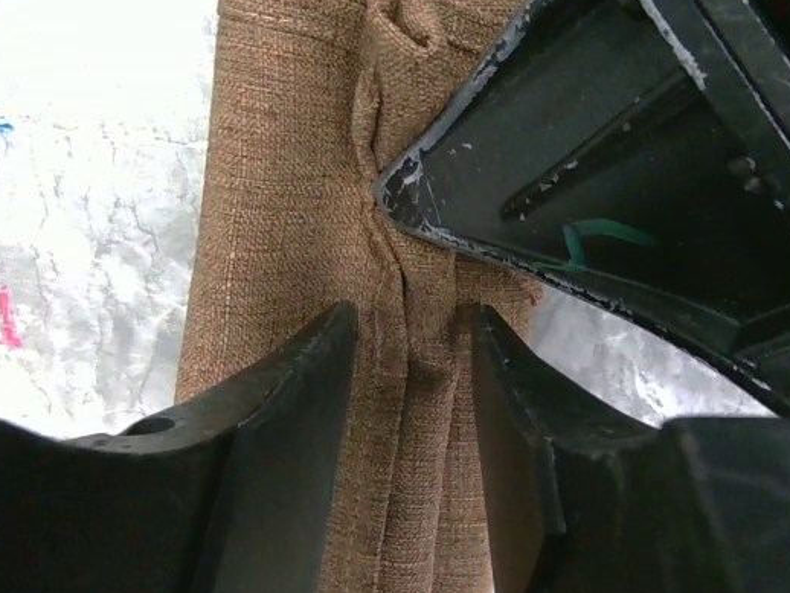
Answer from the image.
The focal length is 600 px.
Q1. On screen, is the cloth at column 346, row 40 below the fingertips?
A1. no

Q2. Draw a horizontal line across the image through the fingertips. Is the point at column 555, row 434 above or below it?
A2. below

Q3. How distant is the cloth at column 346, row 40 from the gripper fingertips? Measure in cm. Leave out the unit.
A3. 6.7

